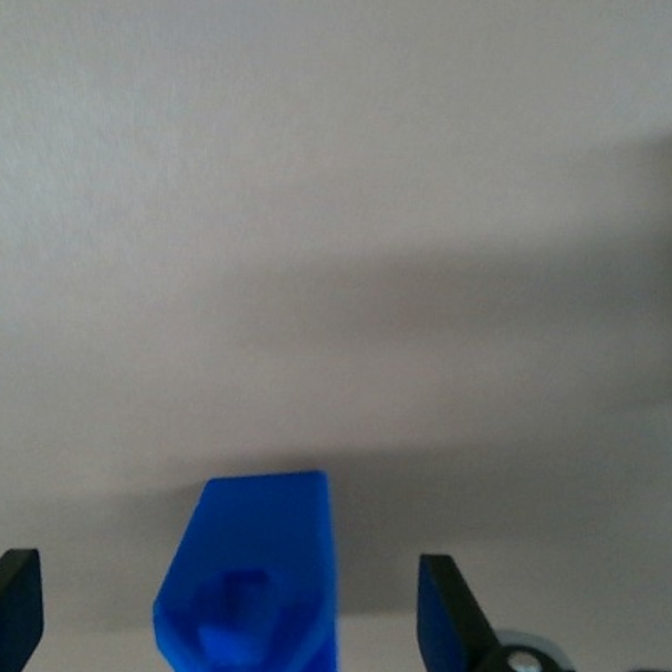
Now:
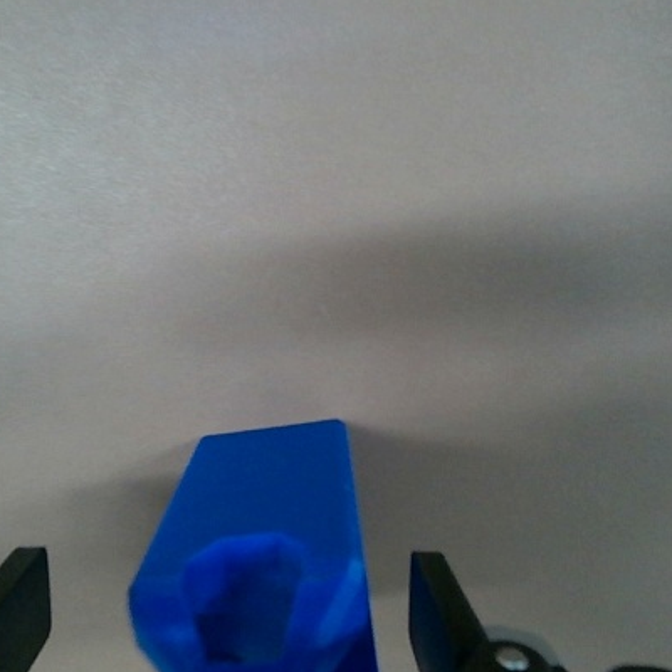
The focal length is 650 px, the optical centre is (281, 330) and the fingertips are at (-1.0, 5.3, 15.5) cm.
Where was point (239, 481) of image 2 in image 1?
[241, 516]
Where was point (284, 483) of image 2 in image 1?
[276, 521]
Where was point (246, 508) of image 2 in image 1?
[246, 540]
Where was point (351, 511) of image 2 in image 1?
[325, 548]
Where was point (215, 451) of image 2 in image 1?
[220, 494]
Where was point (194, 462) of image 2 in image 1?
[202, 502]
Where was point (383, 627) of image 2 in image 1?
[353, 639]
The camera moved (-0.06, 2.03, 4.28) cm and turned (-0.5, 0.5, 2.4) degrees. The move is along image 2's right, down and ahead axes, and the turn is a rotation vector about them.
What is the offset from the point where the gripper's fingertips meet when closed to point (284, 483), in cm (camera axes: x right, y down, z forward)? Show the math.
In image 1: (276, 521)
Lens distortion: small
With the camera's turn undone = (276, 521) rotated by (0.5, -0.5, -2.4) degrees = (278, 515)
Disparity in y = 515 − 483 = 32 px
Pixels from centre = 515 − 330 = 185 px
Depth = (focal length × move down − pixels from centre × move ahead) / disparity = (650 × 2.03 − 185 × 4.28) / 32 = (1319.5 − 791.8) / 32 = 527.7 / 32 = 16.5 cm
Right of the camera = (x − centre x) × depth / focal length = (284 − 281) × 16.5 / 650 = 0.1 cm
Down from the camera = (y − centre y) × depth / focal length = (483 − 330) × 16.5 / 650 = 3.9 cm
From the fingertips = (right, down, depth) − fingertips = (0.1, 3.9, 16.5) − (-1.0, 5.3, 15.5) = (1.1, -1.4, 1.0) cm
If I closed now, would that point be between the fingertips? maybe
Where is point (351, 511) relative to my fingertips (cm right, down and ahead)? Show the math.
In image 1: (325, 548)
Lens distortion: small, but there's too little parallax to triangulate reliably
Depth ≈ 13.9 cm
Right of the camera = (x − centre x) × depth / focal length = (351 − 281) × 13.9 / 650 = 1.5 cm
Down from the camera = (y − centre y) × depth / focal length = (511 − 330) × 13.9 / 650 = 3.9 cm
From the fingertips = (right, down, depth) − fingertips = (1.5, 3.9, 13.9) − (-1.0, 5.3, 15.5) = (2.5, -1.4, -1.6) cm
If I closed now, would that point be between the fingertips? maybe
